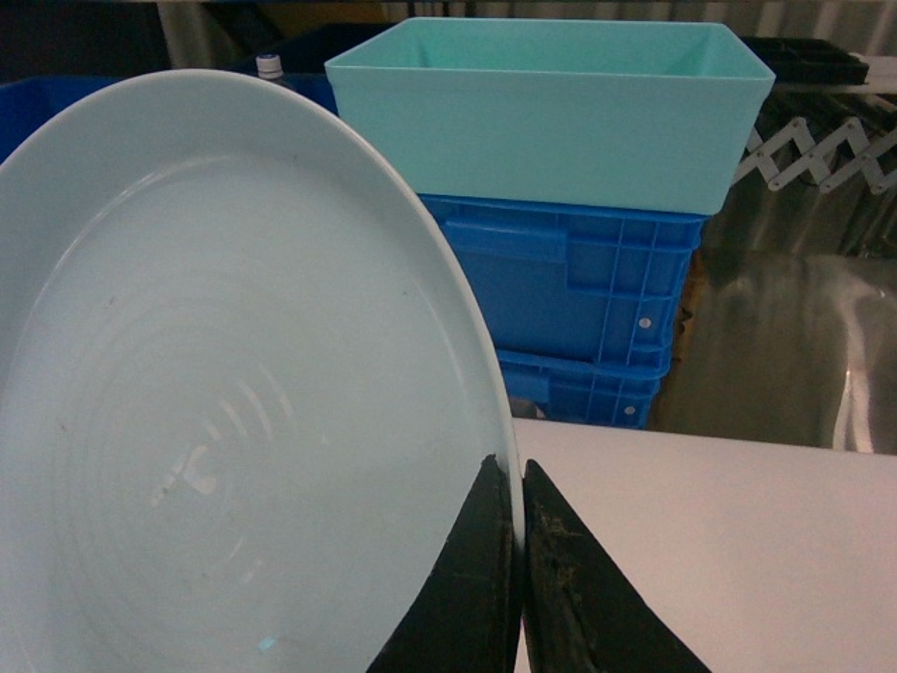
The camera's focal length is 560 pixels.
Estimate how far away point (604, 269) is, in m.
0.485
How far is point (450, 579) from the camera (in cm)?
7.0
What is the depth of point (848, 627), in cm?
39.4
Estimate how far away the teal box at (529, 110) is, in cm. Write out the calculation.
True size: about 30.9 cm
Edge pixels: (336, 102), (754, 121)
Size in the image = sqrt((754 - 336)^2 + (121 - 102)^2) = 418 px
Distance = focal length * true size / size in the image = 560 * 30.9 / 418 = 41.4 cm
